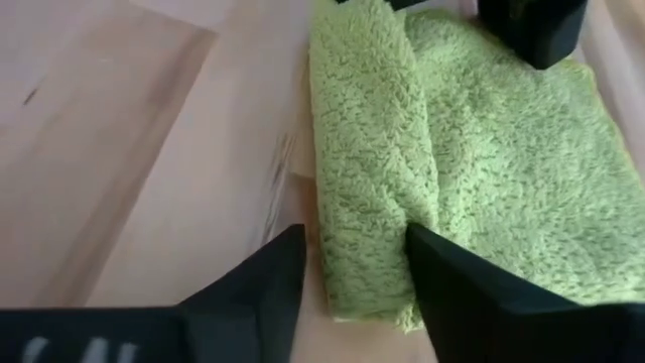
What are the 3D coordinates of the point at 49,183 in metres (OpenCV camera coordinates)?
(-0.077, 0.000, 0.090)

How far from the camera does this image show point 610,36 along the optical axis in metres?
0.227

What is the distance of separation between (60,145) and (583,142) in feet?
0.721

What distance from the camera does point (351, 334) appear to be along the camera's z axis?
10.3cm

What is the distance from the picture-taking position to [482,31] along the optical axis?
0.173 metres

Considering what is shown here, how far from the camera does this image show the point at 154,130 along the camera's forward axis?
0.107 m

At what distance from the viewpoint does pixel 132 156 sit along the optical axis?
0.332 feet

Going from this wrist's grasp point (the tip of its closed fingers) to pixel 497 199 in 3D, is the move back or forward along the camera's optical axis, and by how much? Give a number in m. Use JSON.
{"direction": "forward", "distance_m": 0.030}

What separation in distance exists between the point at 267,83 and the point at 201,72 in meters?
0.025

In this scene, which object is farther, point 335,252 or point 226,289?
point 335,252

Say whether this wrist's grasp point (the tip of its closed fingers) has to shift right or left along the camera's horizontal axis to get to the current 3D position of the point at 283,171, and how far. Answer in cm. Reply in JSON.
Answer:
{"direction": "left", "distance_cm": 2.5}

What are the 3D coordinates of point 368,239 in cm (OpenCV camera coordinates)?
(1.4, 1.9, 10.7)

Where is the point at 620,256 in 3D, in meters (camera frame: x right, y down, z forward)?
(0.127, 0.032, 0.139)

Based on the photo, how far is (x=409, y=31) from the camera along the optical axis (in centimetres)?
16.5

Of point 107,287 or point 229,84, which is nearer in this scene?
point 107,287

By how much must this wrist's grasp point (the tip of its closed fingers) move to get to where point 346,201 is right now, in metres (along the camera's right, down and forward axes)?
(-0.003, -0.012, 0.001)

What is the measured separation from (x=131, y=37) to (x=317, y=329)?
0.395ft

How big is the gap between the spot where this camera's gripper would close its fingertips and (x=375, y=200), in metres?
0.014

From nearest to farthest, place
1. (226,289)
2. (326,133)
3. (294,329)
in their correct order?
(226,289), (294,329), (326,133)

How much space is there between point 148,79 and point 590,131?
206mm

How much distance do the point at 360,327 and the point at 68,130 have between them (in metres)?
0.110

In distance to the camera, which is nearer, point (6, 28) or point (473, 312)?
point (473, 312)

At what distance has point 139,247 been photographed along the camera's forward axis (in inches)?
3.43

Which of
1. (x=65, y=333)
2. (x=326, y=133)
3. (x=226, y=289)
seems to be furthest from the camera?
(x=326, y=133)

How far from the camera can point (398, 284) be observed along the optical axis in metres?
0.104

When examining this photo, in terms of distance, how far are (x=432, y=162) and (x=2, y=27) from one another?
15.0 centimetres

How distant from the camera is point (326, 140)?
11.9cm
